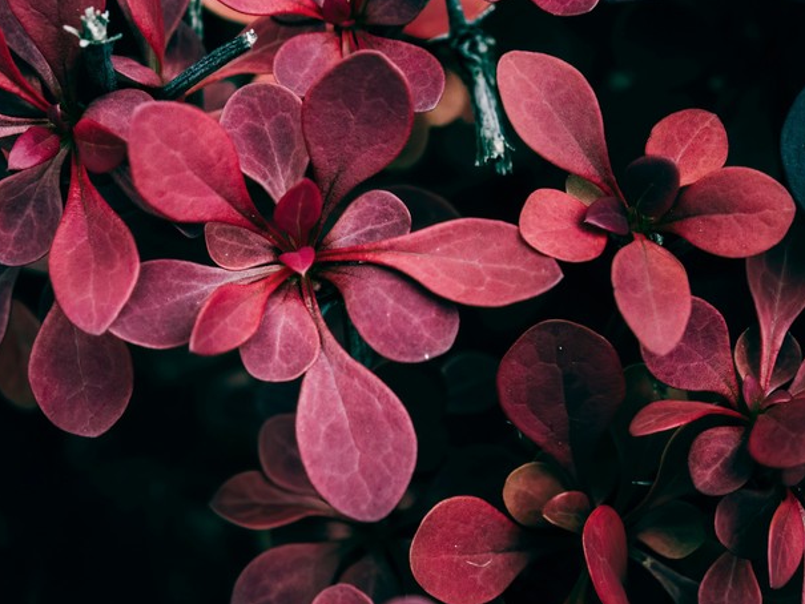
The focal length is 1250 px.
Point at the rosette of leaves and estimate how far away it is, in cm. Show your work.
Location: (316, 260)
Edge pixels: (228, 103), (415, 459)
Span in the image = sqrt((415 - 228)^2 + (459 - 103)^2) = 402 px
Real span: about 4.2 cm
Depth = focal length * real span / span in the image = 1250 * 4.2 / 402 = 13.1 cm
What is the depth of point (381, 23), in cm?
14.5
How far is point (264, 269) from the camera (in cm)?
13.4
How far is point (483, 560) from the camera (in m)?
0.14
